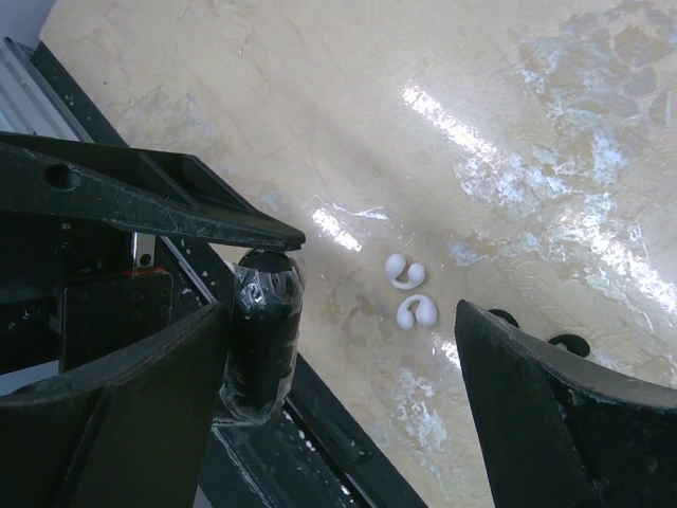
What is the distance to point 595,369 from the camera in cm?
8.4

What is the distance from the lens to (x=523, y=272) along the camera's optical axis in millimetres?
259

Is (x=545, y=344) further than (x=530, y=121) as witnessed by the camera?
No

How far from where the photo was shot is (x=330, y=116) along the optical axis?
32.2 centimetres

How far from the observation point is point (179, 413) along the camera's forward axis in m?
0.100

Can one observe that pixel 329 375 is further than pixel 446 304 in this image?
Yes

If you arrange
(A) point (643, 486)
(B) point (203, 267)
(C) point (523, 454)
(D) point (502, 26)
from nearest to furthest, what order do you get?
(A) point (643, 486) → (C) point (523, 454) → (D) point (502, 26) → (B) point (203, 267)

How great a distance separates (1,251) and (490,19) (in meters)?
0.297

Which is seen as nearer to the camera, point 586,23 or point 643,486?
point 643,486

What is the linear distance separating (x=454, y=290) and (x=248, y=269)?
0.565 ft

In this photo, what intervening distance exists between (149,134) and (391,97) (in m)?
0.250

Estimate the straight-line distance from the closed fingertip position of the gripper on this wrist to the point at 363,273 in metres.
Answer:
0.156

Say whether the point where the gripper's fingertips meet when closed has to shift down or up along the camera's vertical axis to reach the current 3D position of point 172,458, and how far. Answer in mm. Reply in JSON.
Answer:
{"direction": "down", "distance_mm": 28}

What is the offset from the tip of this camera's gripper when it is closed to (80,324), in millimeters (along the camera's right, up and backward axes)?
(-111, -9, -24)

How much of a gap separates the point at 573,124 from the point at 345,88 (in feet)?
0.531

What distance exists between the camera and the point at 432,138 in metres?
0.287

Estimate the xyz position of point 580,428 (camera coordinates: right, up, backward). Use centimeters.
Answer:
(3.9, -2.8, -6.8)

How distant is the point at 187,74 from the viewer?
388 mm

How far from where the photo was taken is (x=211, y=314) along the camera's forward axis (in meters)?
0.126

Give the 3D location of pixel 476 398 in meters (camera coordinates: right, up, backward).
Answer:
(0.039, -0.041, -0.123)

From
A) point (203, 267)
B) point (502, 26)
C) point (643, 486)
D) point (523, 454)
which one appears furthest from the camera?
point (203, 267)

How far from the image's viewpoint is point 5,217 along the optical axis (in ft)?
0.470

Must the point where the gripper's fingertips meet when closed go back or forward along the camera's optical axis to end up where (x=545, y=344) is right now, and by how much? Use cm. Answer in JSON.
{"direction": "back", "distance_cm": 4.9}

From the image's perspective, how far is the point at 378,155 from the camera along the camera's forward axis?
0.996 feet

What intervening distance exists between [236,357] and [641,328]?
8.77 inches

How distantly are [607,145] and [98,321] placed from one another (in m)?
0.285

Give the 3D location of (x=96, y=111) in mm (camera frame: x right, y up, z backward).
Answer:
(-270, 160, -443)
